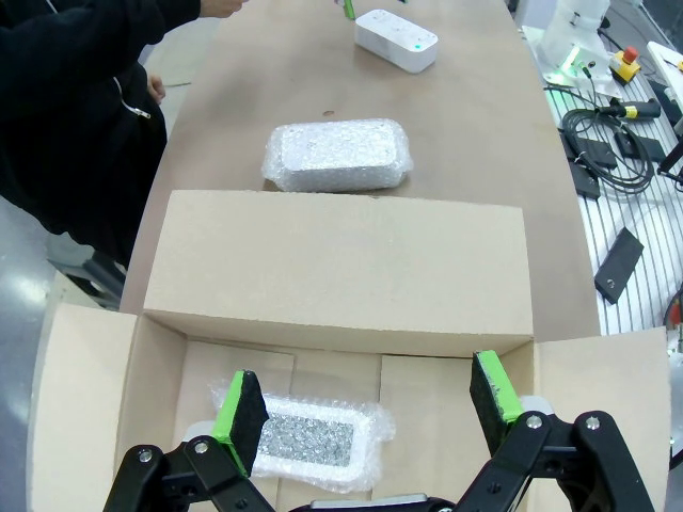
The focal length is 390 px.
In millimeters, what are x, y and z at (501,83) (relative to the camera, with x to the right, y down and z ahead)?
(262, -291, 550)

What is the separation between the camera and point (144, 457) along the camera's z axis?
0.085 meters

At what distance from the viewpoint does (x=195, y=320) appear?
330 millimetres

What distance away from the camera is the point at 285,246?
32.7cm

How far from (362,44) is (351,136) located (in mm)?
255

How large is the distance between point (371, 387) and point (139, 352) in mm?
230

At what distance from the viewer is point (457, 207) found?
13.20 inches

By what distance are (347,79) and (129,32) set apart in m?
0.330

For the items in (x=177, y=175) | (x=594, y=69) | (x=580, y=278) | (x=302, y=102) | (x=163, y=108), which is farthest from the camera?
(x=163, y=108)

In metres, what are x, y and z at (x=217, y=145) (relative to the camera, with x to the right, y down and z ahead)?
(-0.176, -0.164, 0.514)

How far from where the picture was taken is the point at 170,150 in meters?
0.514

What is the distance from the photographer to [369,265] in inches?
12.56

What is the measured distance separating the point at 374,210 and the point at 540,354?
19.3cm

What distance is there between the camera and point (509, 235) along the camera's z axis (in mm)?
324

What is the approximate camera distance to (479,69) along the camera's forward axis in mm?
563

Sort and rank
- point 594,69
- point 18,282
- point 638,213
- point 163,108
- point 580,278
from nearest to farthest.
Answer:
point 580,278 < point 638,213 < point 594,69 < point 18,282 < point 163,108

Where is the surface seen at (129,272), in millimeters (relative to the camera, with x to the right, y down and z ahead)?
(-270, 15, 444)

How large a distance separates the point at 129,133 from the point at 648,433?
0.793 metres

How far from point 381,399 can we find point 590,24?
2.881 feet

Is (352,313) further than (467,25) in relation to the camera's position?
No

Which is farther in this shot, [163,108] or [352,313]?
[163,108]

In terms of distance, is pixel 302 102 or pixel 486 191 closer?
pixel 486 191

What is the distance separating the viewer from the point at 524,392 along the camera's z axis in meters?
0.298
